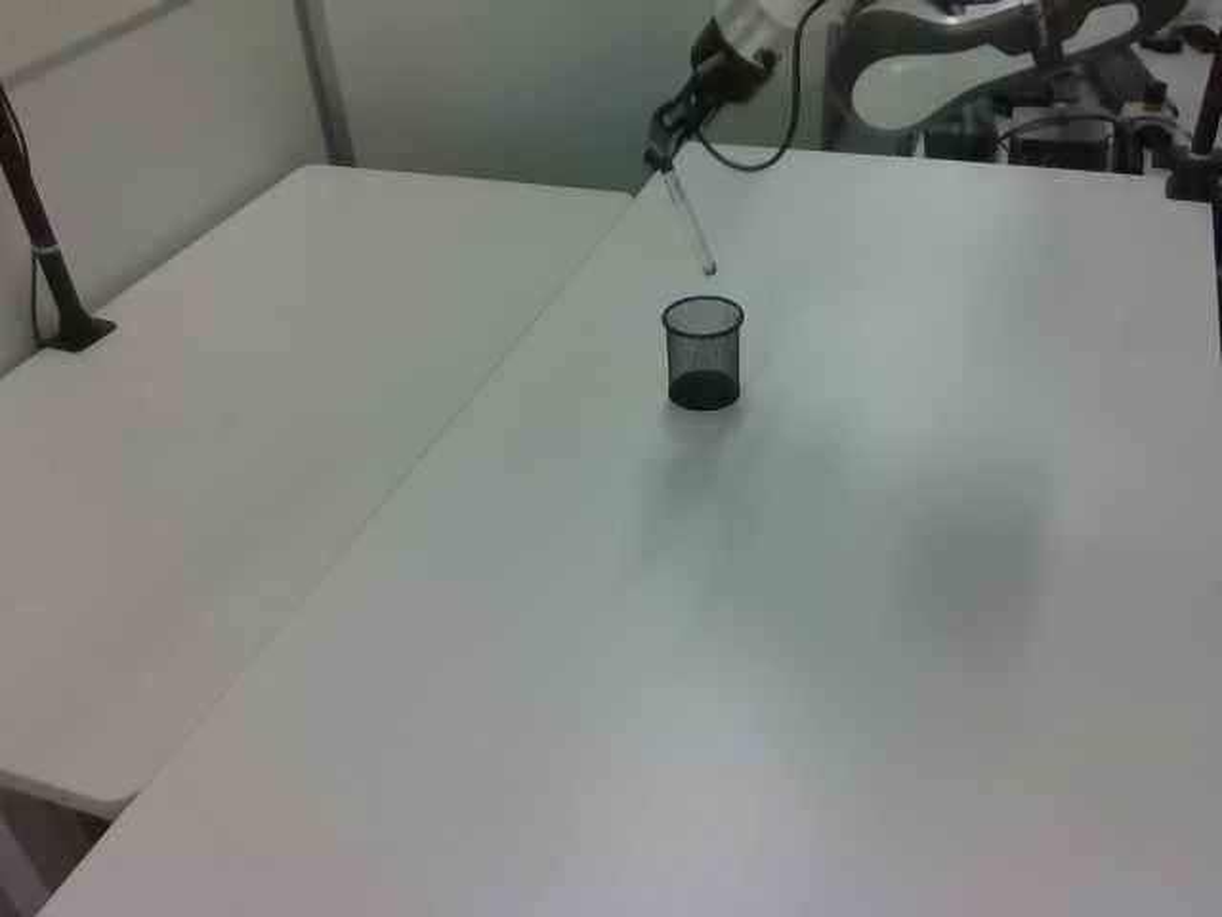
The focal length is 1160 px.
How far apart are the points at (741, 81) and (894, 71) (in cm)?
18.4
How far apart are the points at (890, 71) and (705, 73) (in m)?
0.208
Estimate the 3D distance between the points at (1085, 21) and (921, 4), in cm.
12.1
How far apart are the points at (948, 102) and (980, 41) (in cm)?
5.4
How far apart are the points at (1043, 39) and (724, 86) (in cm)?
28.6
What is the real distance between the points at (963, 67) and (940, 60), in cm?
1.9
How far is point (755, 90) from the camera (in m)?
1.048
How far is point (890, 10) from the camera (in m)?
0.889
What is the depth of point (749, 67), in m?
1.020
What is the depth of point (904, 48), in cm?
87.3
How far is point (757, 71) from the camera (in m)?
1.023
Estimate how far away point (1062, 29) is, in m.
0.843
